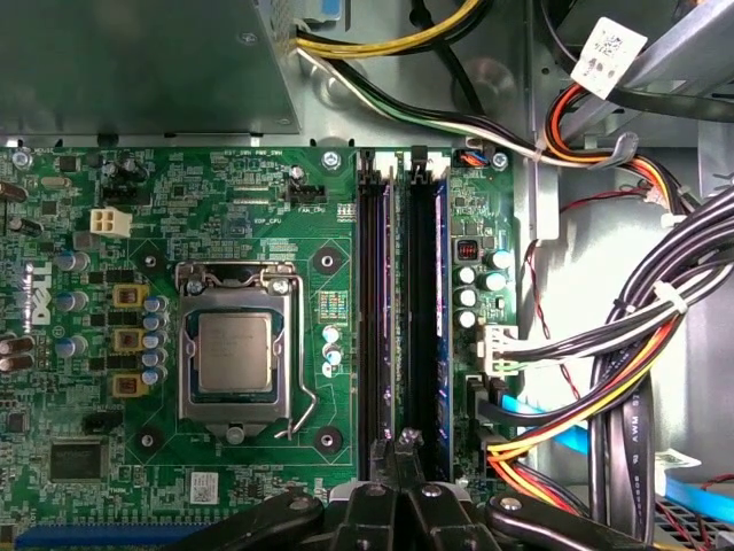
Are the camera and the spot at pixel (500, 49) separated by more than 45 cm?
no

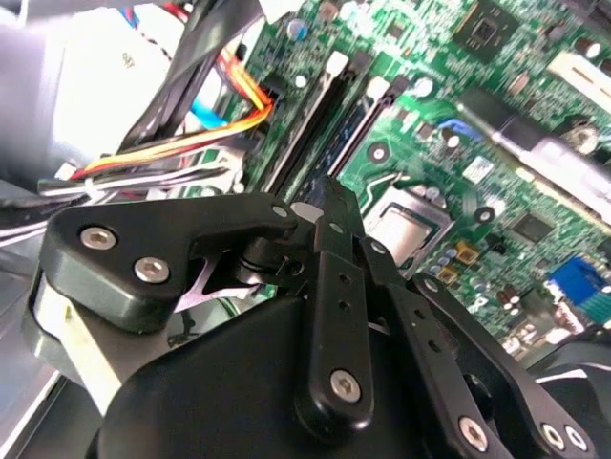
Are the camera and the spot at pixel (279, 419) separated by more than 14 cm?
no

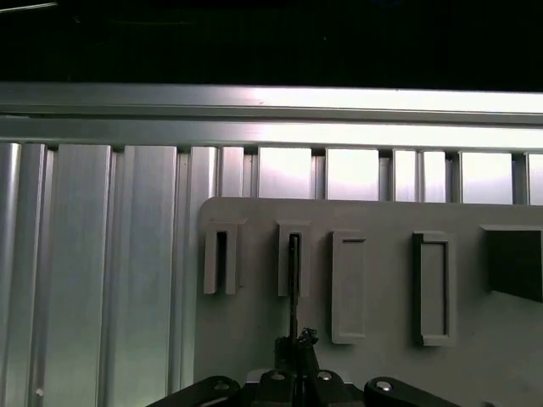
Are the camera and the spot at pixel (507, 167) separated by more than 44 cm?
no

